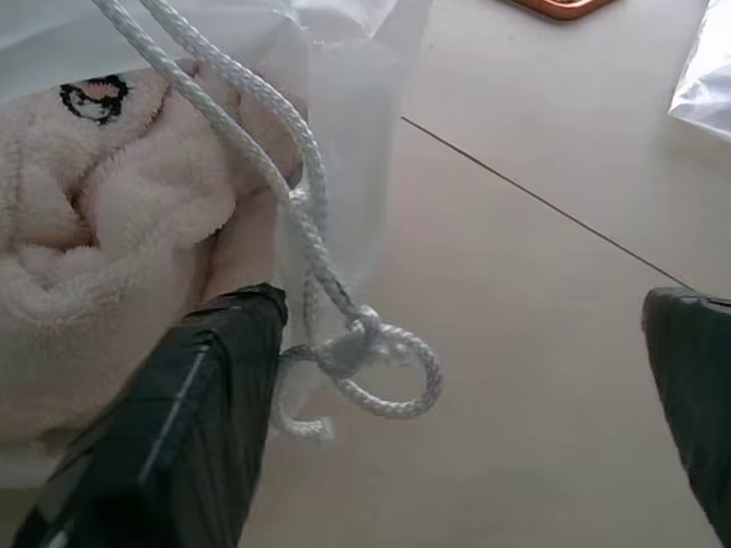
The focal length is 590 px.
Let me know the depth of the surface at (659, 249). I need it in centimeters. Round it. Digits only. 21
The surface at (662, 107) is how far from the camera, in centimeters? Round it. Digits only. 26
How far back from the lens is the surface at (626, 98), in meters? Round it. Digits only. 0.27
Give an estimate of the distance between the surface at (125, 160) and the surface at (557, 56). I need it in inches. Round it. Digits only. 10
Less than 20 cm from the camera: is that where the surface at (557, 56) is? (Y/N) N
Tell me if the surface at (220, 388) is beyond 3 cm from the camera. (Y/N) Y
